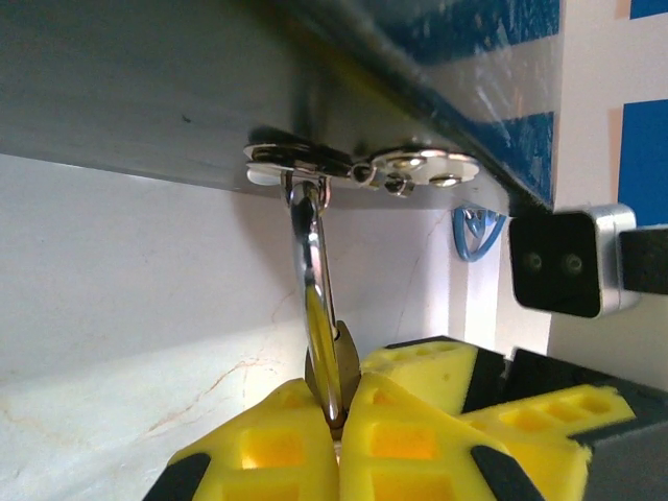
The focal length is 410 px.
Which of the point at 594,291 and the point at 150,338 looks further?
the point at 594,291

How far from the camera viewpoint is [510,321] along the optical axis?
58.3 centimetres

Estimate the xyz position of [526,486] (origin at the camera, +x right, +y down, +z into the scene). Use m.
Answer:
(0.025, 0.031, 0.054)

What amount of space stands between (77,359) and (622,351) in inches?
6.82

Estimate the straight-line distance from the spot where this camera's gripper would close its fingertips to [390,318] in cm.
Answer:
15.1

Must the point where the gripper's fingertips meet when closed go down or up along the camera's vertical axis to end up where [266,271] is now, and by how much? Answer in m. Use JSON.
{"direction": "up", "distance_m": 0.027}

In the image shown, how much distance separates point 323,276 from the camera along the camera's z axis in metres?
0.075

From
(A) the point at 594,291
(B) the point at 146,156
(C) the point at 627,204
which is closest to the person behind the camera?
(B) the point at 146,156

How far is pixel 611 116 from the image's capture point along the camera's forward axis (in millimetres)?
538

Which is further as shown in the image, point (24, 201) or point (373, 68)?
point (24, 201)

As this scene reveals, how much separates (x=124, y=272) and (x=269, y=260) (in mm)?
54

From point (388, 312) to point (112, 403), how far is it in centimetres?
16.2

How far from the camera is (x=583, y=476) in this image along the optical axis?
0.092 m

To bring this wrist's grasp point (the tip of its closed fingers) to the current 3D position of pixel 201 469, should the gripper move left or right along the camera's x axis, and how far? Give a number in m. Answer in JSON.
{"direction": "left", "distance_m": 0.021}

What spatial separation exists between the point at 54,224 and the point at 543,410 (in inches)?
5.16

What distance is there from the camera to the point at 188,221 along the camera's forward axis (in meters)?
0.116

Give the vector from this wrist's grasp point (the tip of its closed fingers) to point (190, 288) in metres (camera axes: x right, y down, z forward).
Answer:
(-0.043, -0.024, 0.025)

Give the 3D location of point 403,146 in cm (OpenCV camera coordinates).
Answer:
(1.0, -1.6, 6.2)

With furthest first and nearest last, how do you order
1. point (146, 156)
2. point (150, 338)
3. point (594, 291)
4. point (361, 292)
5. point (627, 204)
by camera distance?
1. point (627, 204)
2. point (361, 292)
3. point (594, 291)
4. point (150, 338)
5. point (146, 156)

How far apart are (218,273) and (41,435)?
58 millimetres

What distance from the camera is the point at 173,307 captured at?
0.114 m

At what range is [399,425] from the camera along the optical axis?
71mm

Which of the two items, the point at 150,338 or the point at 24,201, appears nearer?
the point at 24,201

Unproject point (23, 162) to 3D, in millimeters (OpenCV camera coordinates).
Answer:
(-62, -18, 81)

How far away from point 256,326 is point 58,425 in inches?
2.53

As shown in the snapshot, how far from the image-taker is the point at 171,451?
0.379 feet

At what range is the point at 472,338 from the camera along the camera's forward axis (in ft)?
1.385
